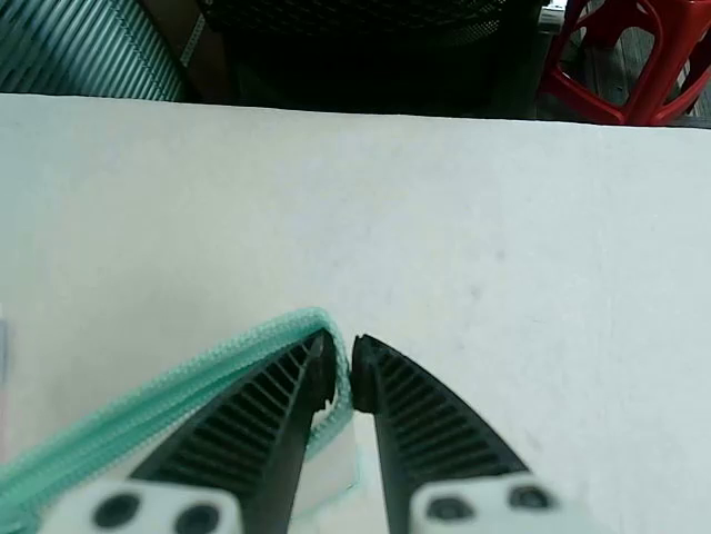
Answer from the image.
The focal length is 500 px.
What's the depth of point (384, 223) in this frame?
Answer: around 14.7 in
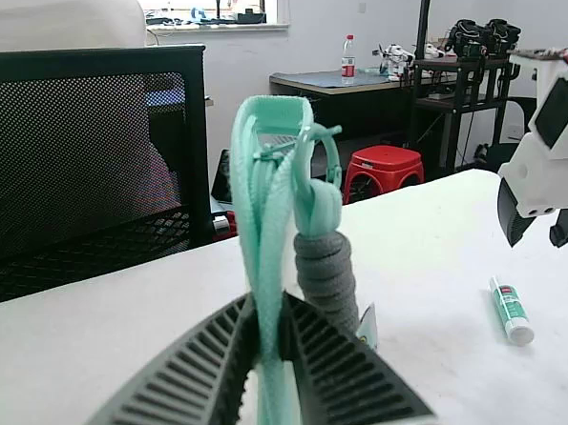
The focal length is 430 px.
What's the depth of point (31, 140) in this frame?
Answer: around 23.7 in
